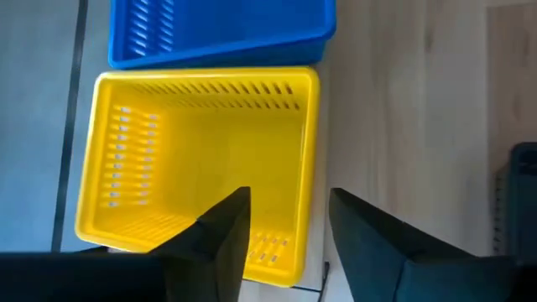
Prompt: What's the depth of the yellow basket seen at x=197, y=159 in this frame? In cm, please.
Response: 23 centimeters

Prompt: The yellow basket seen at x=197, y=159 sits on which side of the fingers, left or right?
Response: left

